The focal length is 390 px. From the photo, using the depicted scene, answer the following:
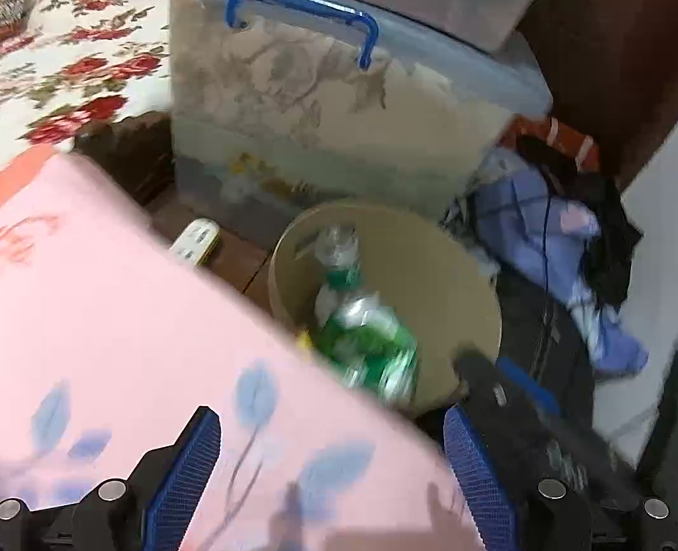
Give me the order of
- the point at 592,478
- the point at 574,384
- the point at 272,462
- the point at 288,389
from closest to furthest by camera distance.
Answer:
the point at 592,478 → the point at 272,462 → the point at 288,389 → the point at 574,384

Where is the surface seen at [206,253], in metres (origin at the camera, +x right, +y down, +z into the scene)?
(-0.192, -0.035, 0.543)

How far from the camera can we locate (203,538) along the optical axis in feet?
0.543

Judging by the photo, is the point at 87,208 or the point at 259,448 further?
the point at 87,208

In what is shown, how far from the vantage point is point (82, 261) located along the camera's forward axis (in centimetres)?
25.8

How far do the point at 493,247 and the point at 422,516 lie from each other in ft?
1.889

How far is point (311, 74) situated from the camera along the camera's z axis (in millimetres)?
368

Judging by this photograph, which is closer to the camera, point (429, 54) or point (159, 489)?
point (159, 489)

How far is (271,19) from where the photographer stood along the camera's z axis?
33.9 centimetres

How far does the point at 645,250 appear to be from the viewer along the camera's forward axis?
746 mm

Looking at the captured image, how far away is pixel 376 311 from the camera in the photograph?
360mm

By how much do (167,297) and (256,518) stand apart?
0.521 feet

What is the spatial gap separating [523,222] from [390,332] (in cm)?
42.9

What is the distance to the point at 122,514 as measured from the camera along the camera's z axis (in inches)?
2.35

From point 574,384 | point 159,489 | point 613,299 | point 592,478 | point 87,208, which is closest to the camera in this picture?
point 159,489

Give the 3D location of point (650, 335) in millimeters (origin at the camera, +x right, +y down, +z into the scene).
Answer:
(658, 106, 621)

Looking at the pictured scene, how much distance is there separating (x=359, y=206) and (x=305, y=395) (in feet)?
0.730

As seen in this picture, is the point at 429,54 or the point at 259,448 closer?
the point at 259,448

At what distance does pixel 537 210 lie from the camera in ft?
2.070

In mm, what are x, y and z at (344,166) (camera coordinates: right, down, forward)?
(7, -126, 437)

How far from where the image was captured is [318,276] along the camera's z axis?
39.7 cm

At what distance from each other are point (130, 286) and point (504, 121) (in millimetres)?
370

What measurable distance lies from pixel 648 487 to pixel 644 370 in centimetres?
69.1
